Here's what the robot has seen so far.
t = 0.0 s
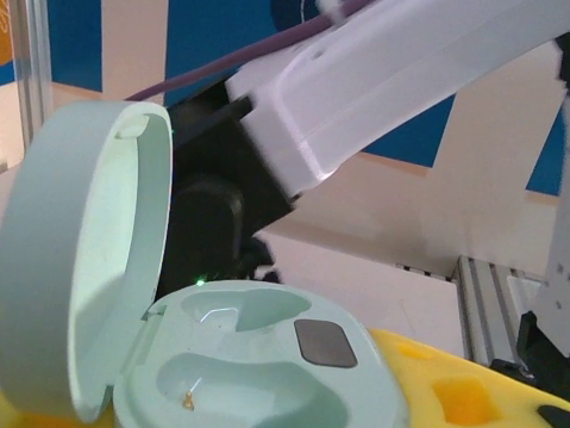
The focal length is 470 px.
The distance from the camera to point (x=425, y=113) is 637 millimeters.
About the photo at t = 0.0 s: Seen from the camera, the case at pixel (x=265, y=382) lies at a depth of 64 millimeters.
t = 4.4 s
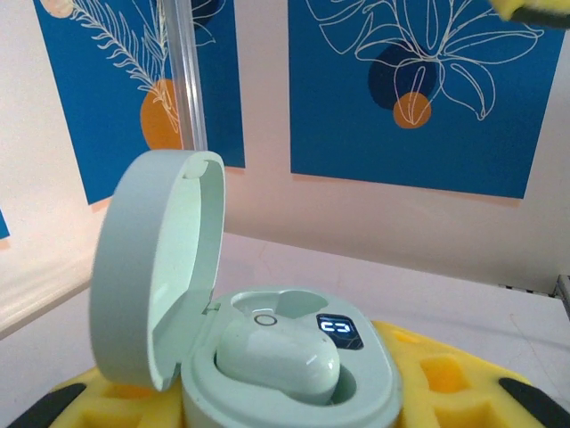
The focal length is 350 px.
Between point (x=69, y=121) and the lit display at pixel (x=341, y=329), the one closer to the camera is the lit display at pixel (x=341, y=329).
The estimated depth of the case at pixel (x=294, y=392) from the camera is 57 millimeters.
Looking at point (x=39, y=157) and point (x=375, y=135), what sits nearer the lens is point (x=39, y=157).
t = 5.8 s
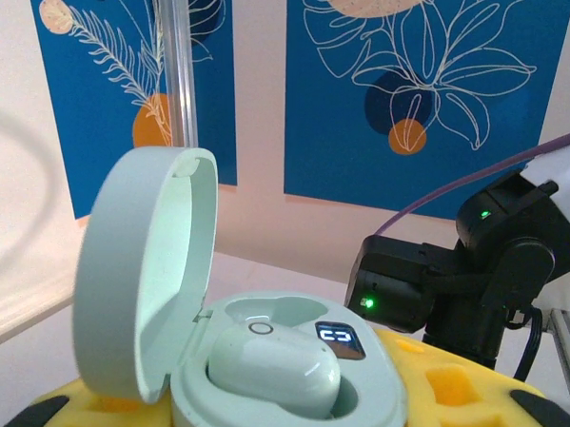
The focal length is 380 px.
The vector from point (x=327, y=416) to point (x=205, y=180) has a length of 54 millimeters.
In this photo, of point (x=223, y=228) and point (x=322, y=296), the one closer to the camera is point (x=322, y=296).
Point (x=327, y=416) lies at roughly 63 millimeters from the camera.
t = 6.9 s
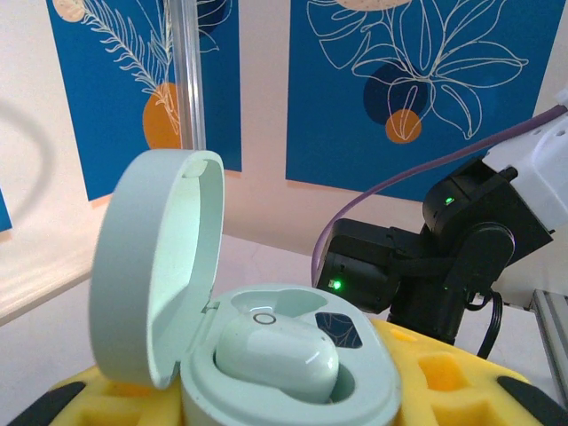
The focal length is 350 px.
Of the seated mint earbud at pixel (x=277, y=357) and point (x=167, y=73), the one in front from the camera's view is the seated mint earbud at pixel (x=277, y=357).
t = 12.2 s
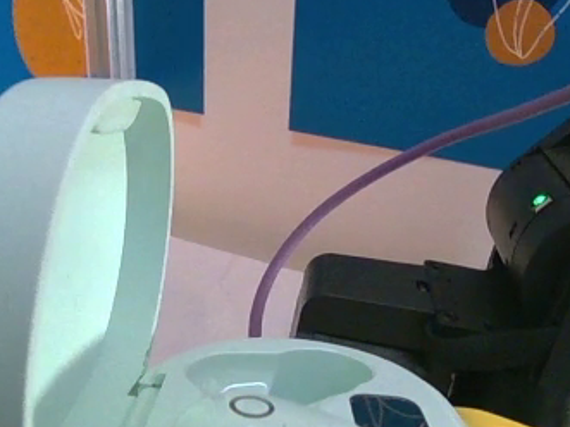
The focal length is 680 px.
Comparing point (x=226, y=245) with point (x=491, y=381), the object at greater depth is point (x=226, y=245).
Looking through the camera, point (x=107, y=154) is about 78 millimeters away.
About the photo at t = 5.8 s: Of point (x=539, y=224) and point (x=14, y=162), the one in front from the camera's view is point (x=539, y=224).
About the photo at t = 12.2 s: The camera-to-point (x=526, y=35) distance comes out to 612 millimeters.
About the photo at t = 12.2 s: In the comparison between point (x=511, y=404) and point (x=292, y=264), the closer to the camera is point (x=511, y=404).
